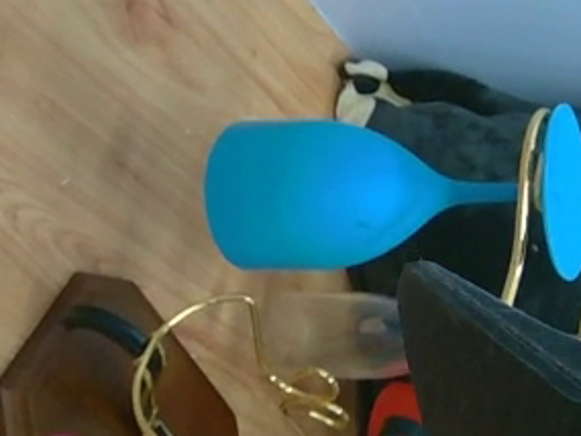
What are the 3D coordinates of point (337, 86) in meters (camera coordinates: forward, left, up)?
(0.770, -0.043, 0.126)

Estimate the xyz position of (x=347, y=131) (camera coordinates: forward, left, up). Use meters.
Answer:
(0.403, -0.027, 0.043)

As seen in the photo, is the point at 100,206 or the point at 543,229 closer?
the point at 543,229

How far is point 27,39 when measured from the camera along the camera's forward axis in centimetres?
46.6

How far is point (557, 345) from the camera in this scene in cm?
10.5

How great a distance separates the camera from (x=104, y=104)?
0.52m

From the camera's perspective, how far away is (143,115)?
548mm

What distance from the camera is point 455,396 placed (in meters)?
0.12

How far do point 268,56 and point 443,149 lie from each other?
0.549 feet

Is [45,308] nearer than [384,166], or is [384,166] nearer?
[384,166]

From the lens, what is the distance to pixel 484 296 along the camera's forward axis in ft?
0.41

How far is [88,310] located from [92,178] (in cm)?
12.4

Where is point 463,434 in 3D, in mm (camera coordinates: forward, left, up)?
(121, -24, -31)

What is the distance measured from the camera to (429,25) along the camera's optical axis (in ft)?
2.44

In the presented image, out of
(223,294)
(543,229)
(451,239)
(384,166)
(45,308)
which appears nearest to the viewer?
(543,229)

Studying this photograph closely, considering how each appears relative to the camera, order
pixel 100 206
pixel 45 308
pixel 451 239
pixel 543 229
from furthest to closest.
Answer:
pixel 451 239
pixel 100 206
pixel 45 308
pixel 543 229

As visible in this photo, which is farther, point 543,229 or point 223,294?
point 223,294

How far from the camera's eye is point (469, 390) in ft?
0.39

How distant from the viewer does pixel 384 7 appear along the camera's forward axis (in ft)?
2.40

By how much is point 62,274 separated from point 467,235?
0.34m

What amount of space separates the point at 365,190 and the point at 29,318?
0.21 metres

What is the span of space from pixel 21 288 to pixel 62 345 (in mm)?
41

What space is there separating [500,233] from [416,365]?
0.54 metres
